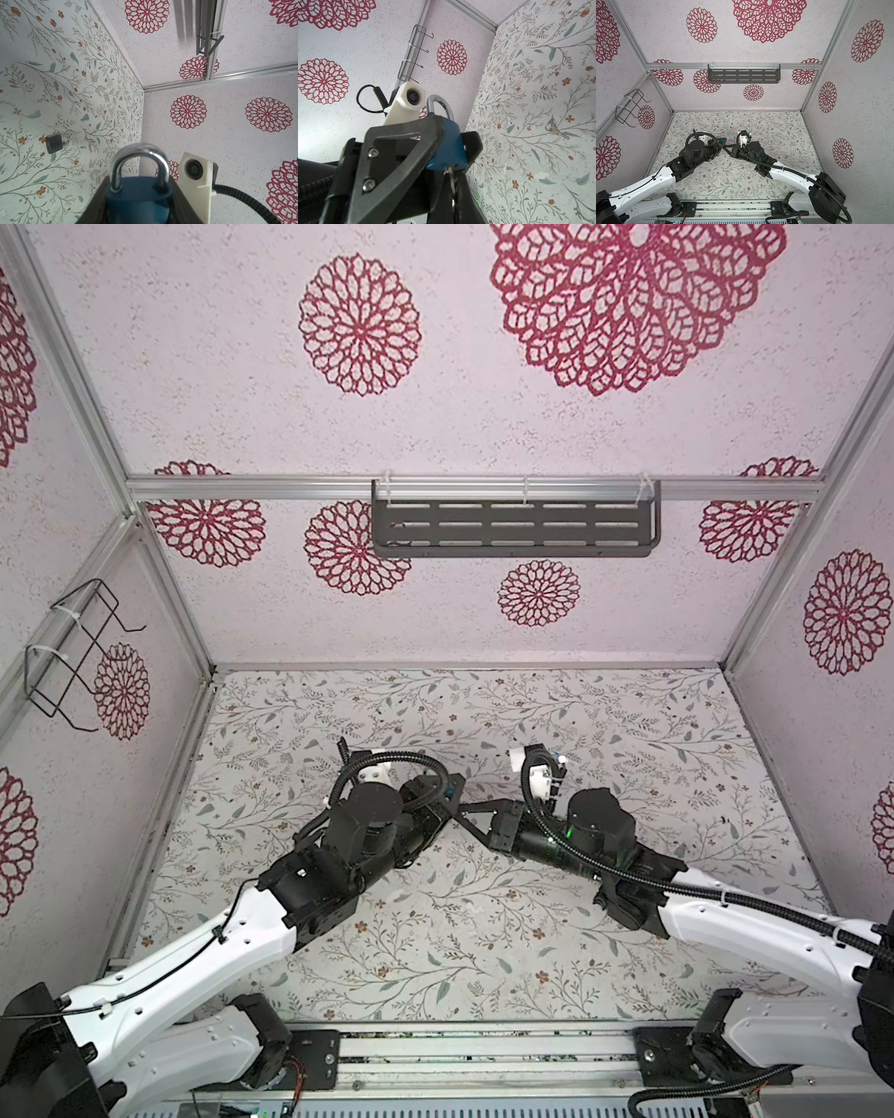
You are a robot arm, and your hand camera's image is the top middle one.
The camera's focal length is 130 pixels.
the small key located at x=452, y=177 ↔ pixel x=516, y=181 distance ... 30 cm
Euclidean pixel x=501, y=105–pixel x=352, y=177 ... 43 cm
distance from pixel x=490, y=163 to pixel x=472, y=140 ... 35 cm
